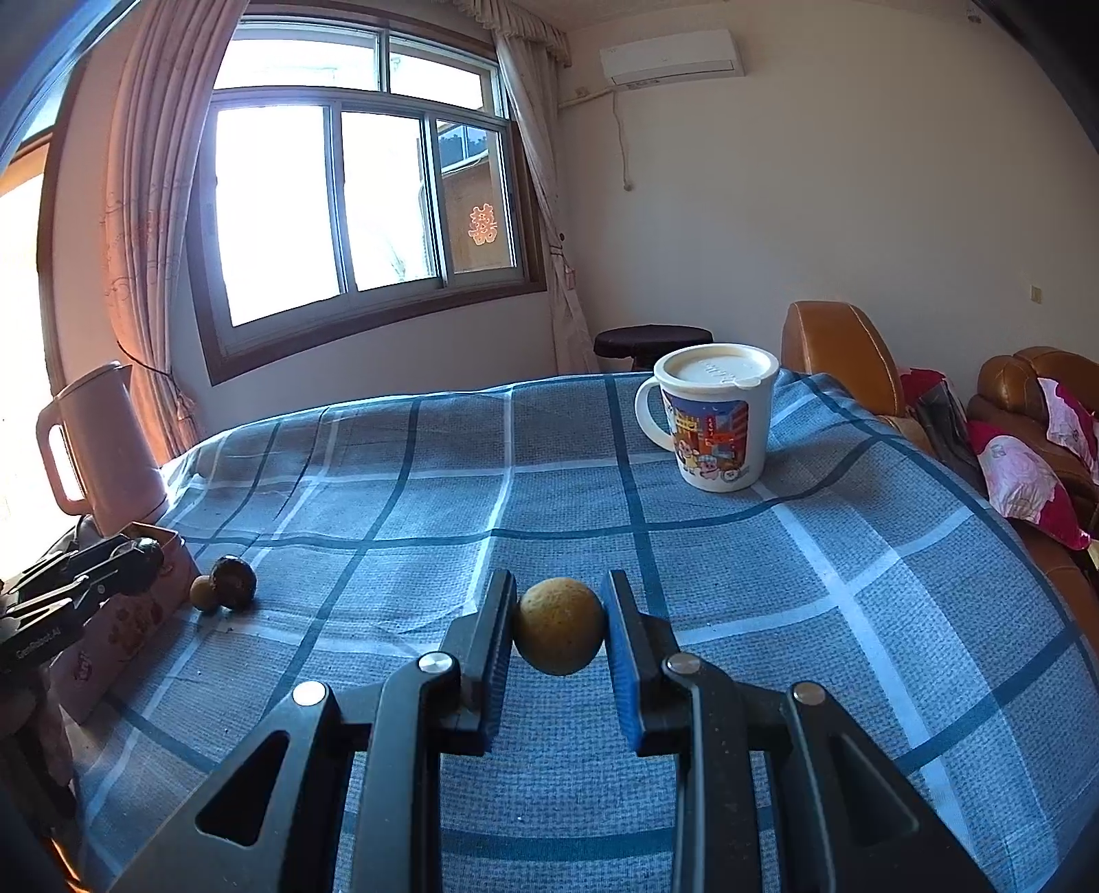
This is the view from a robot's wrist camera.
If the robot picked up the blue checked bench cloth at column 860, row 571, which horizontal direction would it need to carry it to reach the dull yellow round fruit at column 558, row 628?
left

The blue checked bench cloth at column 860, row 571 is the goal; which way does the dull yellow round fruit at column 558, row 628 move relative to the camera: farther or closer?
farther

Considering the gripper fingers open to 1 centimetre, is the dull yellow round fruit at column 558, row 628 too wide to fit between them?
yes

